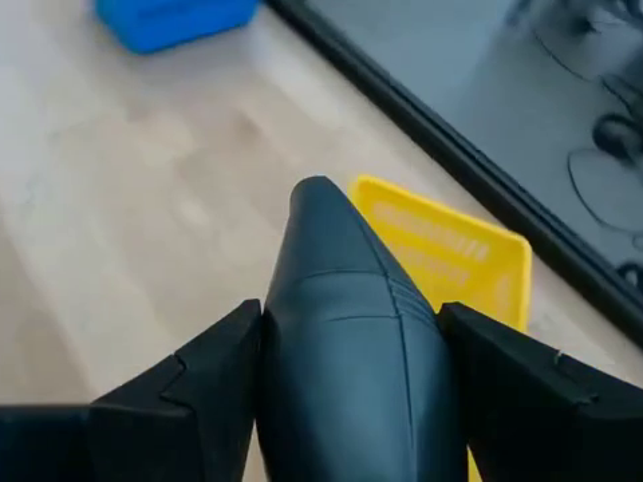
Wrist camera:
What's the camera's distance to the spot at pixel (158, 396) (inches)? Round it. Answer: 2 in
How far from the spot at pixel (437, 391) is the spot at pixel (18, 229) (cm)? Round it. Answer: 28 cm
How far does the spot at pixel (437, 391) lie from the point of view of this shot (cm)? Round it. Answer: 8 cm
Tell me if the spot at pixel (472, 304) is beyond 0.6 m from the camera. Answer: no
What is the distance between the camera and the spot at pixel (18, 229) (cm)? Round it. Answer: 26 cm
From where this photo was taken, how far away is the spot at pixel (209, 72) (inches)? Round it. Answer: 15 in
